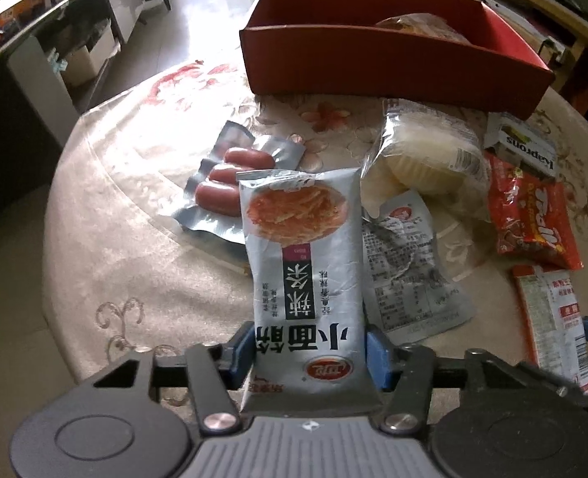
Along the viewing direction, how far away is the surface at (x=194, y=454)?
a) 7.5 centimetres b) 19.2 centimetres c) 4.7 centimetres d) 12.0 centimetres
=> c) 4.7 centimetres
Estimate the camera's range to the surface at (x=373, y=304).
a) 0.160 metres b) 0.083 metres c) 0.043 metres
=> a) 0.160 metres
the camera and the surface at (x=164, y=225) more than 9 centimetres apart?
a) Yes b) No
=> a) Yes
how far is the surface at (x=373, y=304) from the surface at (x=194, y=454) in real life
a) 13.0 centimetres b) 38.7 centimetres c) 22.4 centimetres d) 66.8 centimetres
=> a) 13.0 centimetres
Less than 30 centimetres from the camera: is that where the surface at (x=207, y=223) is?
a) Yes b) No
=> a) Yes
